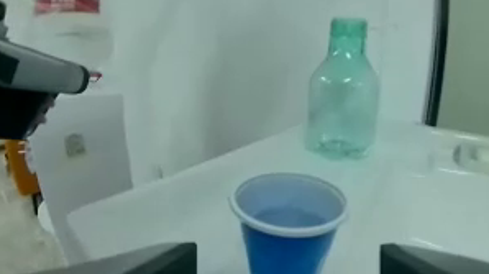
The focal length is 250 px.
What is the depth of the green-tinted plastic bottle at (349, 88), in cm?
43.9
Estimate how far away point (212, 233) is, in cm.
21.5
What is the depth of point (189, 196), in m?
0.26
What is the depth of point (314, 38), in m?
0.58
